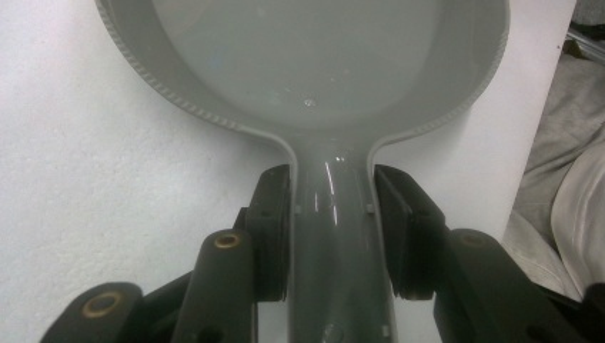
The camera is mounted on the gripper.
1. Estimate depth: pixel <520, 102>. Give it in centimetres. Reply in plain English.
Pixel <520, 102> appears at a camera distance of 16.3 centimetres.
2. i need the depth for pixel <2, 197>
Give it in centimetres. Reply in plain English.
Looking through the camera, pixel <2, 197> is about 11.6 centimetres away.
3. Distance between pixel <170, 230> and pixel <483, 110> please
Give it in centimetres. Reply in plain English.
distance from pixel <170, 230> to pixel <483, 110> is roughly 15.8 centimetres
